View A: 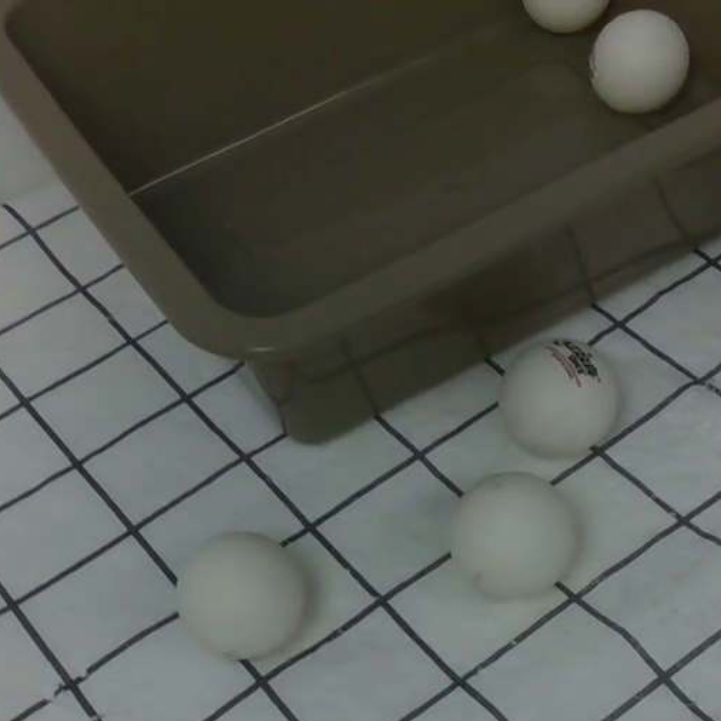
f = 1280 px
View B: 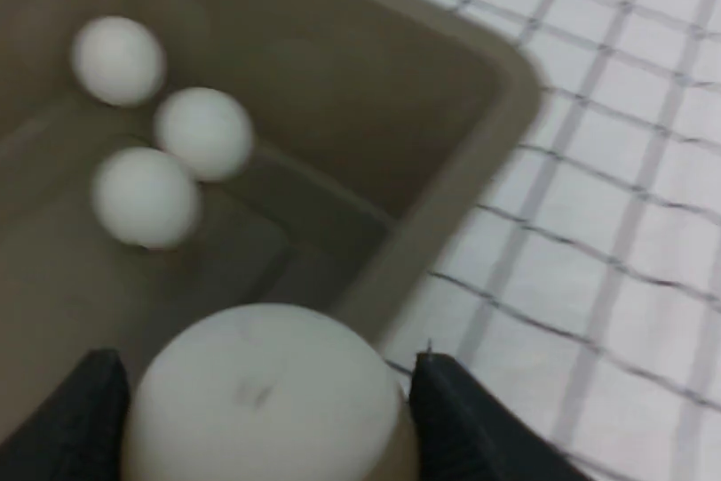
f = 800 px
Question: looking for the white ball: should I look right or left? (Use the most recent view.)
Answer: Left

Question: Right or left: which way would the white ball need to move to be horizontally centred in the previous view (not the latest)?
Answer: Left

